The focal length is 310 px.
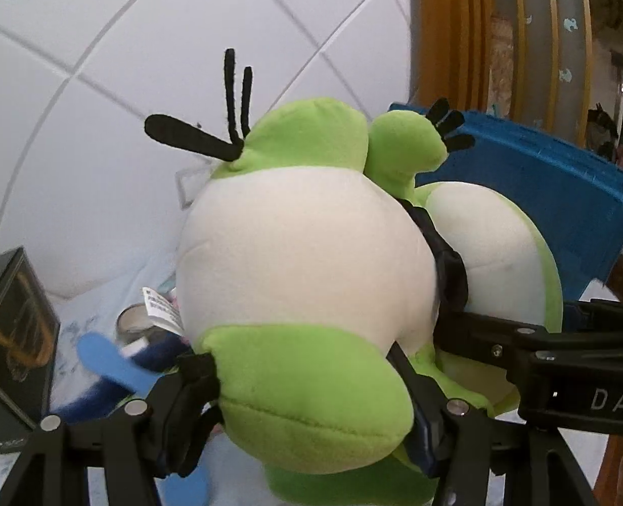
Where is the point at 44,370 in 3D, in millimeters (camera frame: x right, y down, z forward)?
(-408, 178, 320)

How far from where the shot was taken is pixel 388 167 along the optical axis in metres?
0.129

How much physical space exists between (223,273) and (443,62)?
1.161m

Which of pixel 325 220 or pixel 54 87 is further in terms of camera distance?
pixel 54 87

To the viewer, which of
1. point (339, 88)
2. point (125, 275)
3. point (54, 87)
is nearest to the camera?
point (54, 87)

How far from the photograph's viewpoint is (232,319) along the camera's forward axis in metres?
0.088

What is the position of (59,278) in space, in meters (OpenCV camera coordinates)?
(-0.533, 0.048, 0.499)

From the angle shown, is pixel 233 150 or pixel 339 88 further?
pixel 339 88

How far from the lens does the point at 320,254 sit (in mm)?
90

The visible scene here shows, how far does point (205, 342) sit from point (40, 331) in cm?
47.3

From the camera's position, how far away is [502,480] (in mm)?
247

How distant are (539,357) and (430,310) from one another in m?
0.053

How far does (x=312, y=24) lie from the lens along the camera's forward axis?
0.649m

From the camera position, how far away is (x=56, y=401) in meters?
0.309

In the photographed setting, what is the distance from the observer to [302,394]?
0.239ft

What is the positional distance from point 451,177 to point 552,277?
534mm

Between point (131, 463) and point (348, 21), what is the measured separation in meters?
0.984

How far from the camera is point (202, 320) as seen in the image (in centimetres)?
9.2

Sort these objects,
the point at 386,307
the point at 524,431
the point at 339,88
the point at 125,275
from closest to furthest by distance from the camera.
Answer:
the point at 524,431, the point at 386,307, the point at 125,275, the point at 339,88

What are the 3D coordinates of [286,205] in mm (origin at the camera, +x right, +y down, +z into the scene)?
(-8, -14, 94)

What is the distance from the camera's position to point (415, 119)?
0.119m

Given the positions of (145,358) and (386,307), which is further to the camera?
(145,358)

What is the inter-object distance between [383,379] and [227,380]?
44 mm
